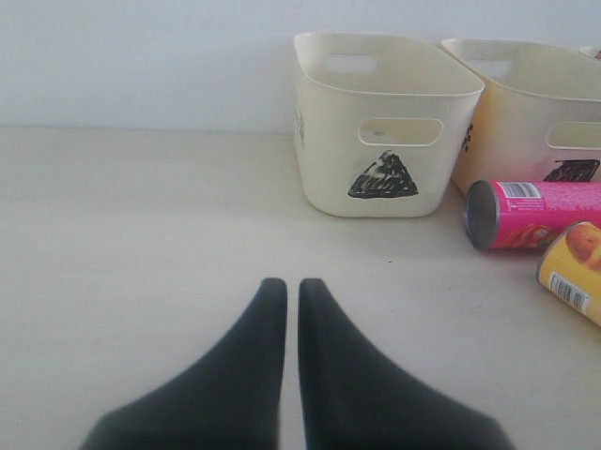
**For this image, determine the depth of the point at 142,155. (in cm)**
60 centimeters

**Which of the point at 514,402 and the point at 358,77 is at the front, depth-wise?**
the point at 514,402

**For this image, determine the depth of the point at 106,187. (in cm)**
53 centimeters

**Could you estimate how far the point at 176,49 is from the camera? (in cm)**
61 centimeters

**Does the point at 594,376 or the point at 563,74 sit farther from the camera?**
the point at 563,74

**The point at 142,155 and the point at 358,77: distance? (in cm)**
31 centimeters

